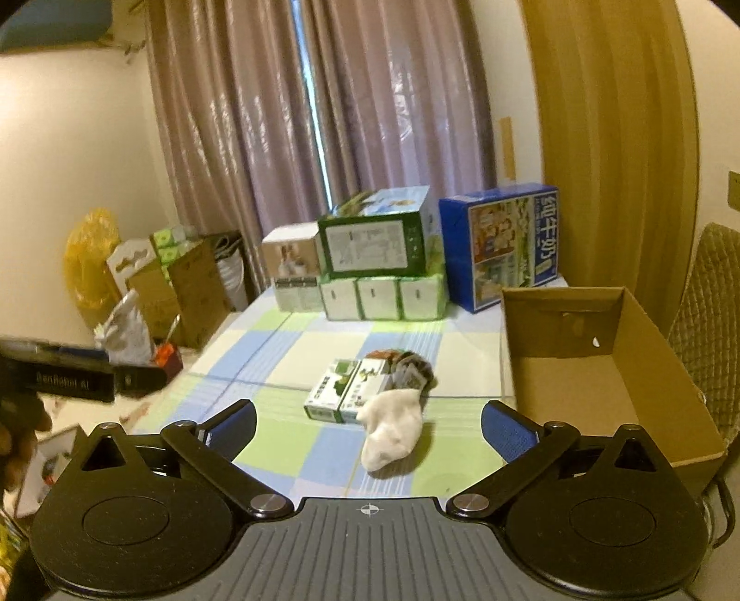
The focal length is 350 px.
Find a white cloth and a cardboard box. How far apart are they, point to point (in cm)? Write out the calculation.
White cloth: at (391, 416), depth ≈ 40.3 cm
Cardboard box: at (499, 236), depth ≈ 64.1 cm
Difference across the image ≈ 36.4 cm
Depth difference = 64.1 − 40.3 = 23.8 cm
Total distance = √(difference across the image² + depth difference²) = √(36.4² + 23.8²) = 43.5 cm
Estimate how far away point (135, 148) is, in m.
1.555
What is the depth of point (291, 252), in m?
0.734
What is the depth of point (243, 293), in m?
1.821
